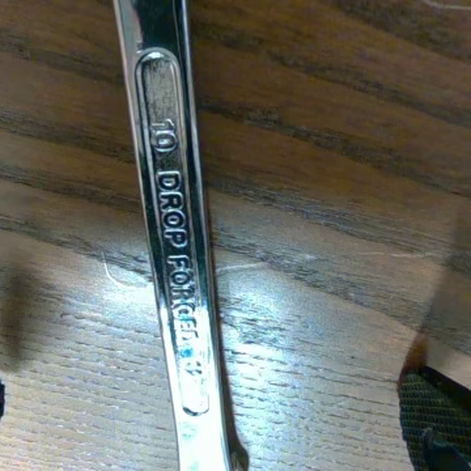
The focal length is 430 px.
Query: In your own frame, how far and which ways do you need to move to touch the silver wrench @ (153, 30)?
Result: Left 0.2 inches, up 2.8 inches and back 0.1 inches
